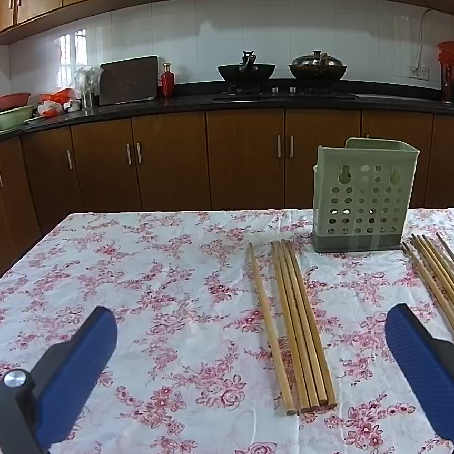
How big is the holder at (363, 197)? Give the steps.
Physical span: about 16.0 cm
Opposite edges: (362, 252), (368, 138)
Span in the image = sqrt((368 - 362)^2 + (252 - 138)^2) = 114 px
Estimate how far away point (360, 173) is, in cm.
38.8
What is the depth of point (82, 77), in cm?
184.5
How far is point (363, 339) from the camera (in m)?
0.281
